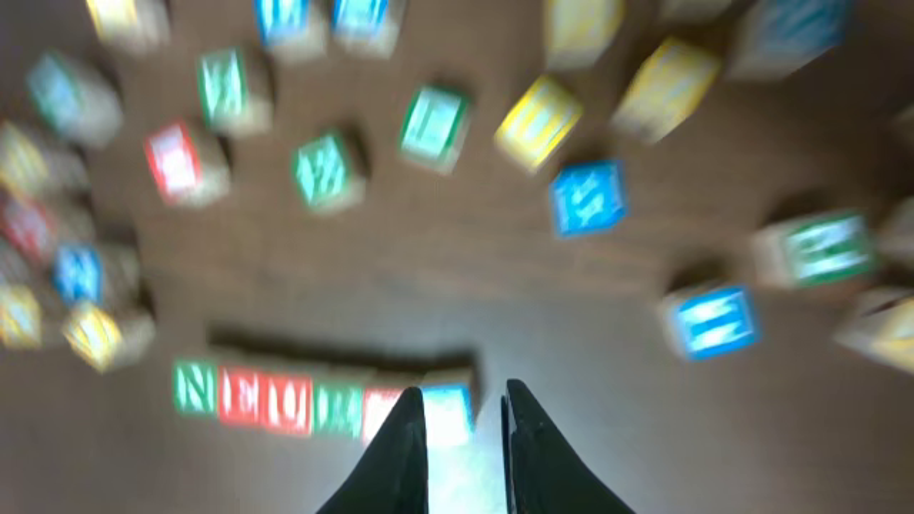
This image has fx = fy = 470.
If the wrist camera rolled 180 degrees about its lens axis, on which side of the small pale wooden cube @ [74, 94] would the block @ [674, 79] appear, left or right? Left.
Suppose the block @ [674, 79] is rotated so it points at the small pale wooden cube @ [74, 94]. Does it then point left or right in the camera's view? Left.
